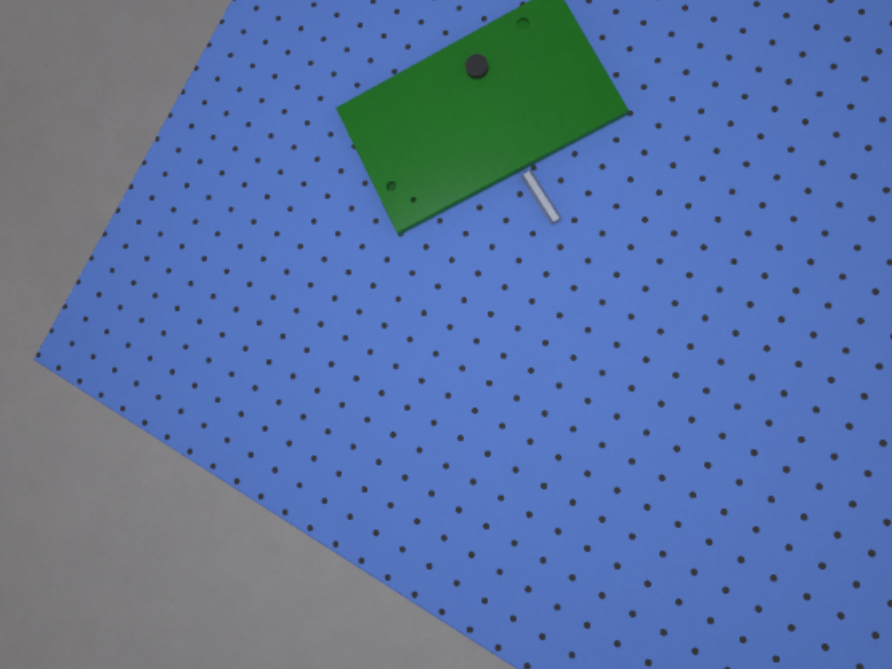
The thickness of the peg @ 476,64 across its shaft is 17 mm.
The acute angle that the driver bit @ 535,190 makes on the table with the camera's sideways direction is 59°.
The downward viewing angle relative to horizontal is 80°.
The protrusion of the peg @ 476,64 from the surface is 7 mm.
